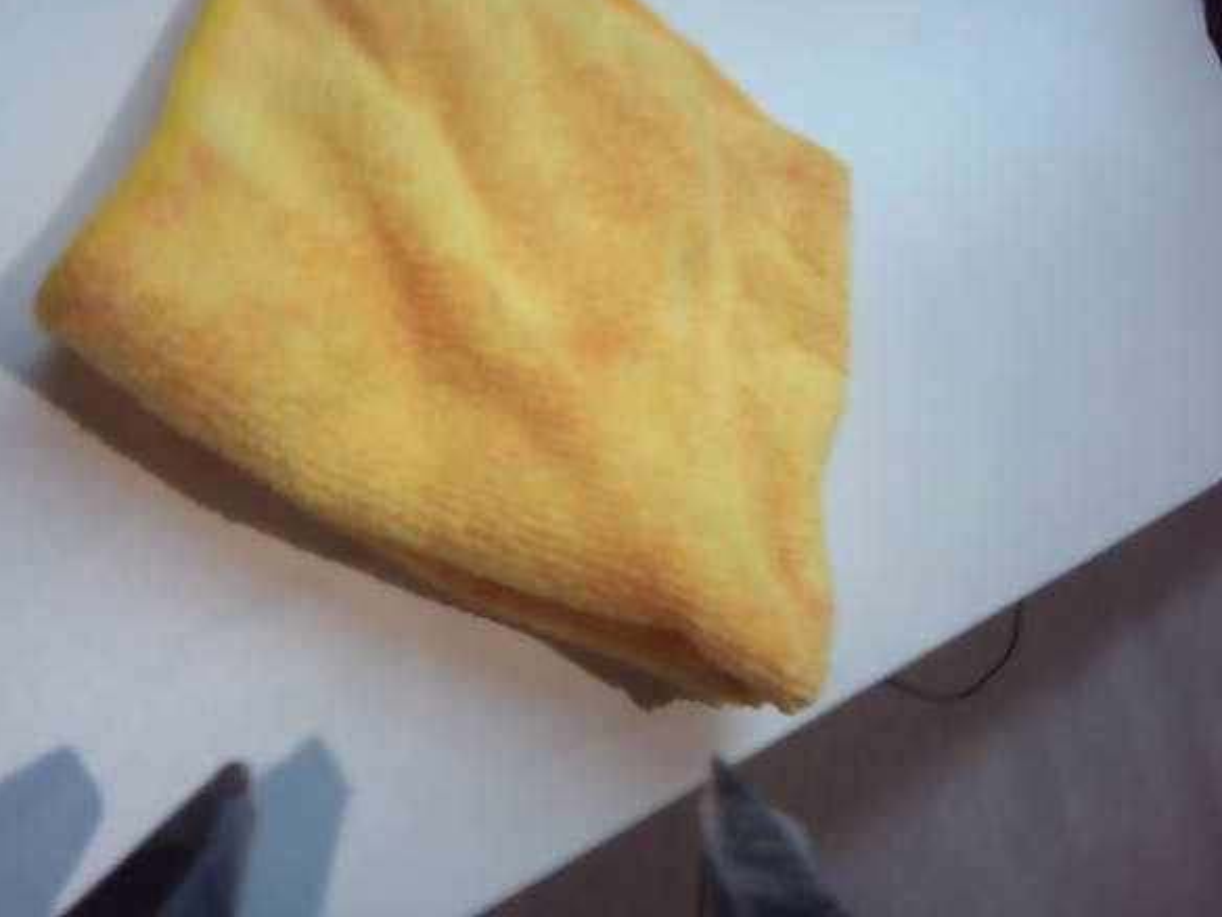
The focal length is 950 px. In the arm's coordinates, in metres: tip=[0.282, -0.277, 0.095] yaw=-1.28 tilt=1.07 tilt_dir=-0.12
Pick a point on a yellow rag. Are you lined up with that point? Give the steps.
Yellow rag: at (453, 248)
Going straight down, the gripper lands at: (247, 811)
Offset right in the picture ≈ 0.012 m
Offset up in the picture ≈ 0.092 m
Picture right, in the arm's axes = (cos(yaw), sin(yaw)) = (cos(-1.28), sin(-1.28)) = (0.287, -0.958)
Picture up, in the arm's axes = (-sin(yaw), cos(yaw)) = (0.958, 0.287)
Move = offset right · picture right + offset up · picture up = 0.012 · (0.287, -0.958) + 0.092 · (0.958, 0.287) = (0.092, 0.015) m
New position = tip + move = (0.282, -0.277) + (0.092, 0.015) = (0.374, -0.262) m
Distance to move = √(0.092² + 0.015²) = 0.093 m
Lined up (within 0.02 m)? 0.093 ≥ 0.02, so no
